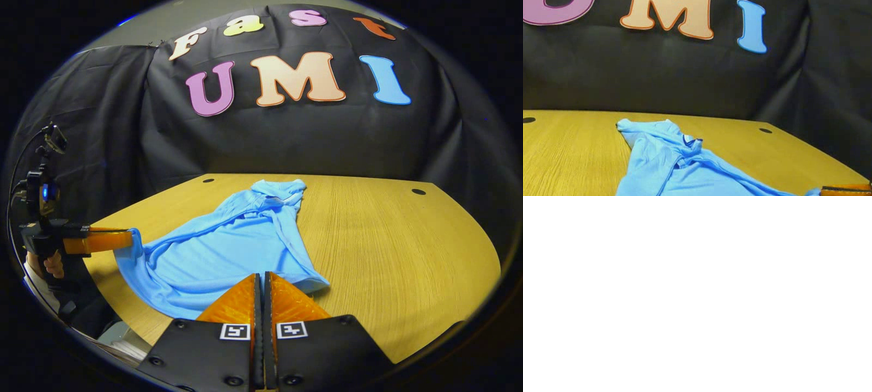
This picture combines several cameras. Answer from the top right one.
From the look of it, the surface at (671, 86) is 28.4 inches from the camera.
In camera coordinates, the surface at (803, 184) has a depth of 13.9 inches.
Looking at the surface at (544, 148) and the surface at (791, 26), what sits nearer the lens is the surface at (544, 148).
Between the surface at (566, 129) and the surface at (717, 161), the object deeper in the scene is the surface at (566, 129).
Taking depth into account, the surface at (544, 148) and the surface at (803, 184) are 20.6 inches apart.
